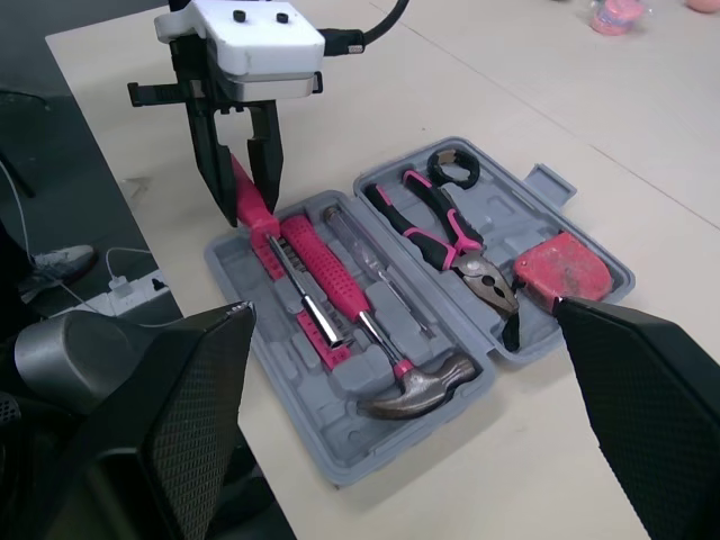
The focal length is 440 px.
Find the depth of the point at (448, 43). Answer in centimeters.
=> Estimated at 56.8 centimeters.
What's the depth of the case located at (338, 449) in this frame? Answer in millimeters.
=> 258 millimeters, roughly.
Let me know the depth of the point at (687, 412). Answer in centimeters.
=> About 6.2 centimeters from the camera.
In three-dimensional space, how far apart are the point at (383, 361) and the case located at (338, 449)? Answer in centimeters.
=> Close to 5.9 centimeters.
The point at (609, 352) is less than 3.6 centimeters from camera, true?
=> no
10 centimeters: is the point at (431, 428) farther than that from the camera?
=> yes
